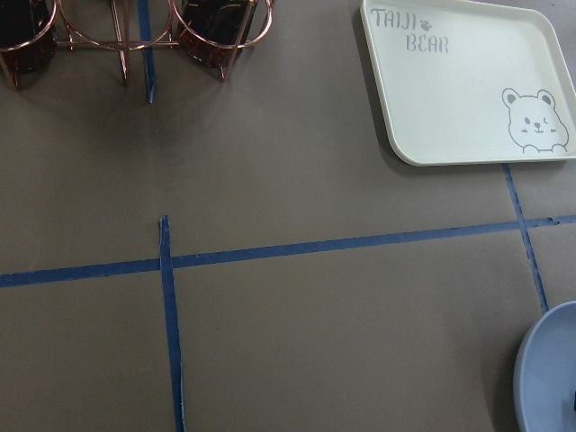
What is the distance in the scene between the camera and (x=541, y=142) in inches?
20.75

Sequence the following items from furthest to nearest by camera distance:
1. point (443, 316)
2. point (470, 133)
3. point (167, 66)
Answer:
1. point (470, 133)
2. point (443, 316)
3. point (167, 66)

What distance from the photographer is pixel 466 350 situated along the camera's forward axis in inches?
16.56

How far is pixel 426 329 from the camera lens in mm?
412

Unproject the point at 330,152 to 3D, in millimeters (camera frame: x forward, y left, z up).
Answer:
(426, -43, 67)

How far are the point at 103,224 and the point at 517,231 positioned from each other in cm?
43.7

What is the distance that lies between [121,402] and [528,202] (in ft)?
1.569

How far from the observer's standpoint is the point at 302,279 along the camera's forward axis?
383 mm

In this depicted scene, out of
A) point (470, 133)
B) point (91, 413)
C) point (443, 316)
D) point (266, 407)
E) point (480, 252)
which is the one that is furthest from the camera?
point (470, 133)

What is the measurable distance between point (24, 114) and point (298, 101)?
245 millimetres

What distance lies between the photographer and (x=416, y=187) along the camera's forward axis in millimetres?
450

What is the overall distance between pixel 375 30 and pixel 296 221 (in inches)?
10.05

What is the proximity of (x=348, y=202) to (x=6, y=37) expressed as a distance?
0.314m

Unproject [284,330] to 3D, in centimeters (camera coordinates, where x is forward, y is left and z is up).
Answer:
(36.6, 0.3, -9.8)

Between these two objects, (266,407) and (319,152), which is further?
(319,152)

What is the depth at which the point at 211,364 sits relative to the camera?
34.0 cm

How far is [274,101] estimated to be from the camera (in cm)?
42.0

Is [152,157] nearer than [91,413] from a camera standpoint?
No

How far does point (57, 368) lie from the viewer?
30.6cm

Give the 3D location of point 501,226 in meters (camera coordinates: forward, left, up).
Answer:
(0.476, -0.243, -0.009)

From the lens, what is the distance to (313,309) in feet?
1.246

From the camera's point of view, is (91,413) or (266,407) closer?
(91,413)

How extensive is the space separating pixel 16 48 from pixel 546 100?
0.594m
